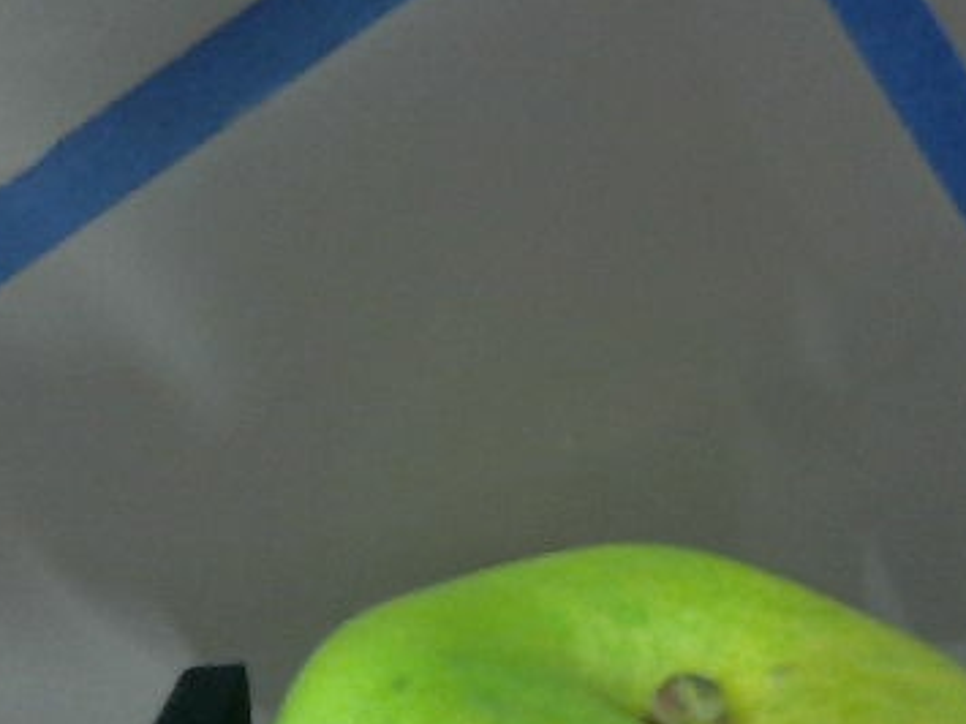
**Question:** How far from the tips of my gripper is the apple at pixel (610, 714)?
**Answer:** 38 millimetres.

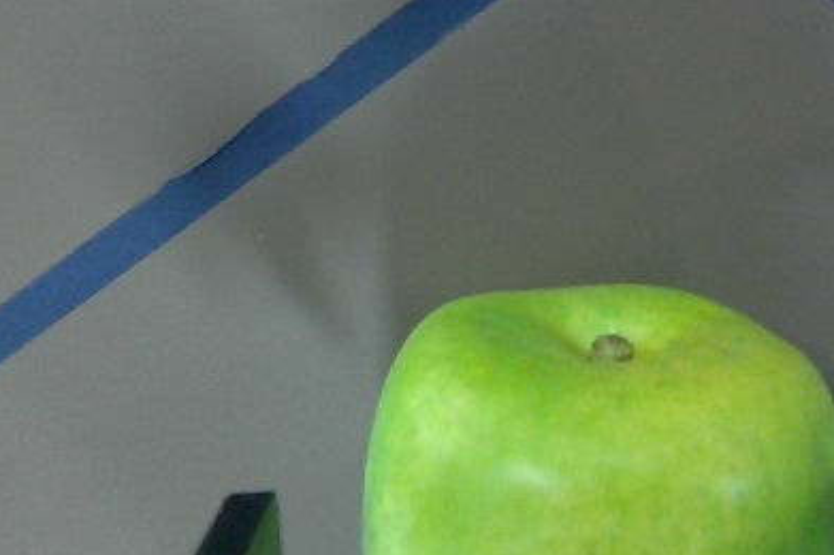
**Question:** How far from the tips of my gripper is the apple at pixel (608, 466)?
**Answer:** 30 millimetres.

